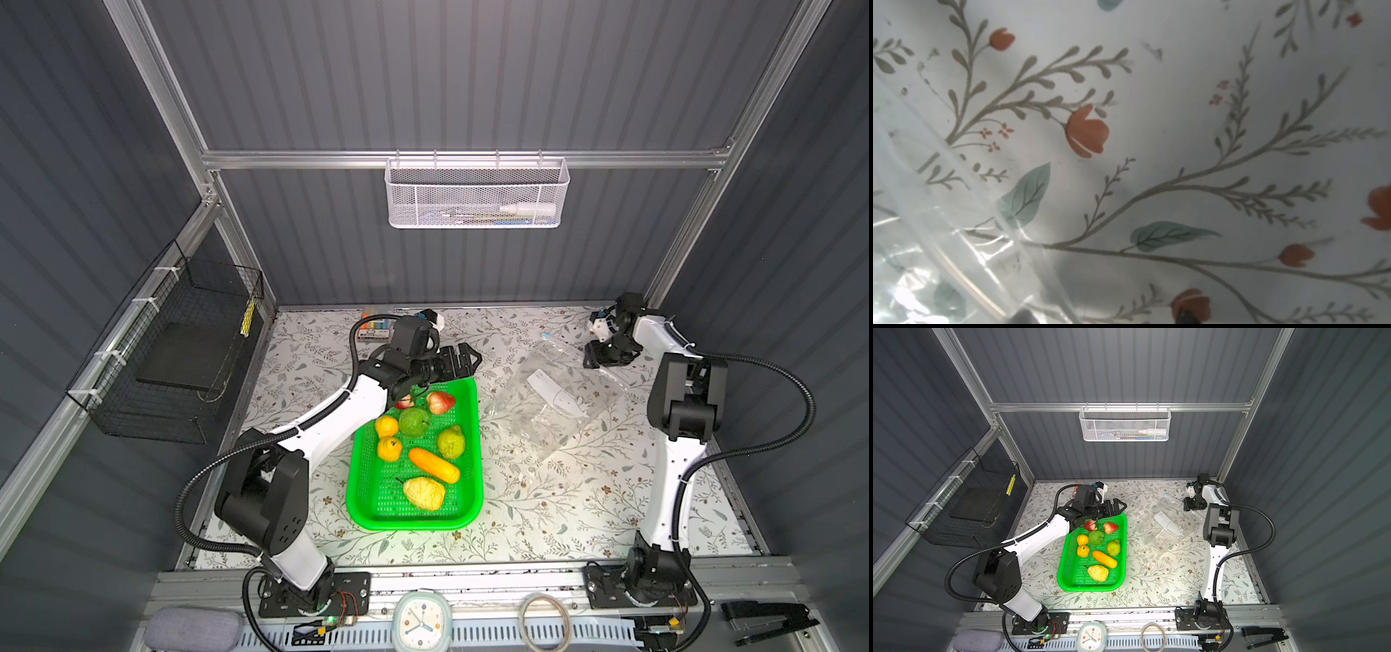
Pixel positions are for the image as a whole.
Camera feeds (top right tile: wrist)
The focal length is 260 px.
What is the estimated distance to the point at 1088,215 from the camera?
95 mm

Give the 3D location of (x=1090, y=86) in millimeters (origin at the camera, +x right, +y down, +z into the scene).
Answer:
(-15, -25, 91)

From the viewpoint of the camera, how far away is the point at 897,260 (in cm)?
9.7

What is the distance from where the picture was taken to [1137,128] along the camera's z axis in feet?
0.303

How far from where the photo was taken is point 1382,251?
0.098 meters

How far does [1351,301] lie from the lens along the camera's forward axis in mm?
99

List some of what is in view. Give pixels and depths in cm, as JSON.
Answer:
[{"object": "zipper strip", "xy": [973, 292], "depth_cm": 9.8}]

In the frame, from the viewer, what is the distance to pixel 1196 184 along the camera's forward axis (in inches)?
3.72

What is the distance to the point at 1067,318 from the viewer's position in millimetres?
100

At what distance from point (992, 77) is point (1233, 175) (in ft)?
0.303

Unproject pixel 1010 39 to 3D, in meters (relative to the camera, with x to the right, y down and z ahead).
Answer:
(-0.043, -0.040, 0.089)

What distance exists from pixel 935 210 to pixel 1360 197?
0.156 m

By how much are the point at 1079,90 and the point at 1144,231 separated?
5.3 cm

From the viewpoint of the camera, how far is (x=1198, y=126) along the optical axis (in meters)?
0.093

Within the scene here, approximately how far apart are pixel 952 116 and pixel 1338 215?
5.61 inches
